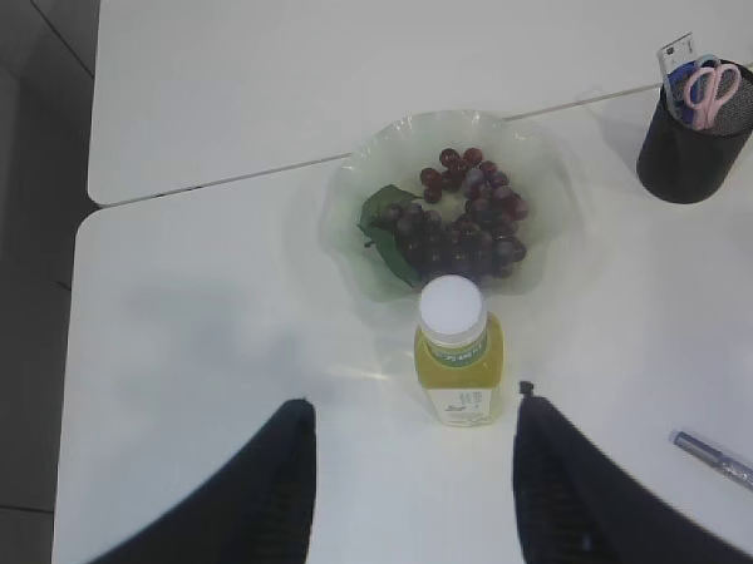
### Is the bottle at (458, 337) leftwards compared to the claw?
no

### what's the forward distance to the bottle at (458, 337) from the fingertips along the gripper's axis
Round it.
22 cm

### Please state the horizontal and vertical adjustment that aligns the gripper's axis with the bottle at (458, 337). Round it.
right 3 cm / down 8 cm

